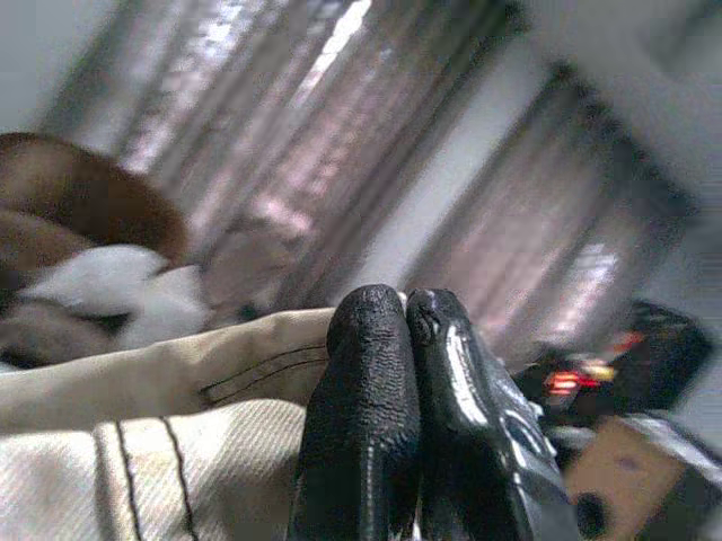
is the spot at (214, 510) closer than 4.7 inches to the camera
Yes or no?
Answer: Yes.
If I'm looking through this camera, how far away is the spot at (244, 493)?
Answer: 3.1 inches.
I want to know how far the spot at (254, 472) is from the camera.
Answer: 3.2 inches.
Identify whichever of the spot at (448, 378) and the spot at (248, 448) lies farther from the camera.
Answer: The spot at (248, 448).
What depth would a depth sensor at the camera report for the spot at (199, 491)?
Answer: 3.2 inches.
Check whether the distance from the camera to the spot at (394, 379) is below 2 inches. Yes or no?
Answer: No.
